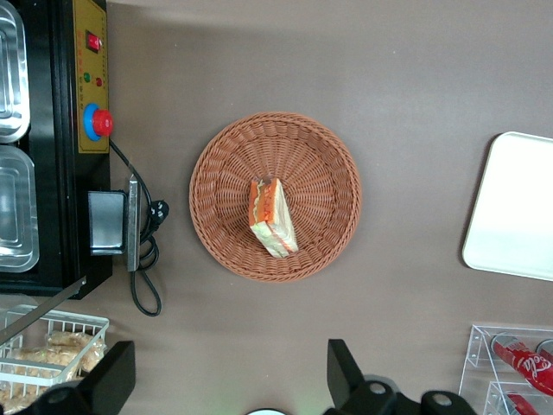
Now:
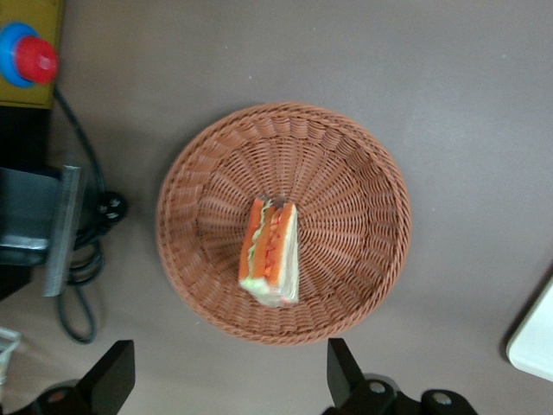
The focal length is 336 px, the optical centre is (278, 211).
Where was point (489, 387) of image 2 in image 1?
[460, 290]
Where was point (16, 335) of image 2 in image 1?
[105, 319]
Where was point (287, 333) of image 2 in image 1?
[294, 270]
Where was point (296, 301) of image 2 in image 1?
[296, 248]
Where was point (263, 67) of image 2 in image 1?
[238, 96]
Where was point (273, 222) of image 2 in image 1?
[266, 192]
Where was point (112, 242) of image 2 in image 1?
[162, 236]
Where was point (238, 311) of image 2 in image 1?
[258, 263]
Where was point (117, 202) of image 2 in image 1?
[161, 205]
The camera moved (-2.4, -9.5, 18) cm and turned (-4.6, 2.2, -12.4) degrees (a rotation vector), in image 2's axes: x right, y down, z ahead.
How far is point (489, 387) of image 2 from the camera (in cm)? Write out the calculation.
In image 1: (460, 290)
Lens distortion: small
Without the rotation = (460, 290) rotated by (4.6, -2.2, 12.4) degrees = (423, 295)
Parallax in y = 295 − 387 = -92 px
Pixels from centre = 295 − 211 = 84 px
Depth = (focal length × move down − pixels from centre × move ahead) / parallax = (336 × (-9.5) − 84 × 18) / (-92) = (-3192 − 1512) / (-92) = -4704 / (-92) = 51.1 cm
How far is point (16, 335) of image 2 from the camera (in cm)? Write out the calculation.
In image 1: (105, 319)
Lens distortion: small
Without the rotation = (105, 319) rotated by (4.6, -2.2, 12.4) degrees = (75, 251)
Parallax in y = 251 − 335 = -84 px
Pixels from centre = 251 − 211 = 40 px
Depth = (focal length × move down − pixels from centre × move ahead) / parallax = (336 × (-9.5) − 40 × 18) / (-84) = (-3192 − 720) / (-84) = -3912 / (-84) = 46.6 cm
